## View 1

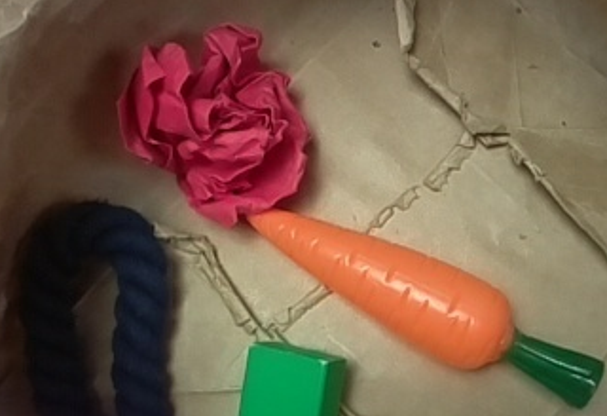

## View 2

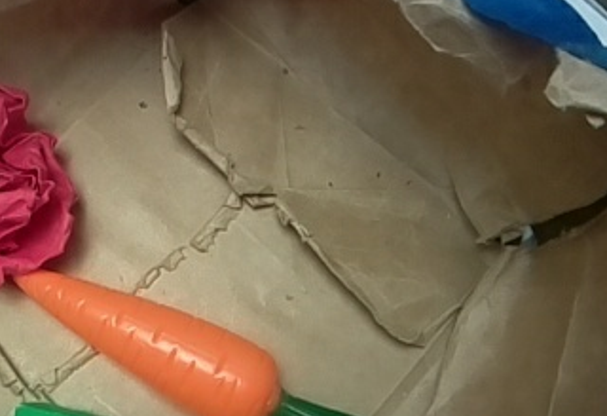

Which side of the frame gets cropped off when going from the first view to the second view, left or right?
left
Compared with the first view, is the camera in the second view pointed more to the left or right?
right
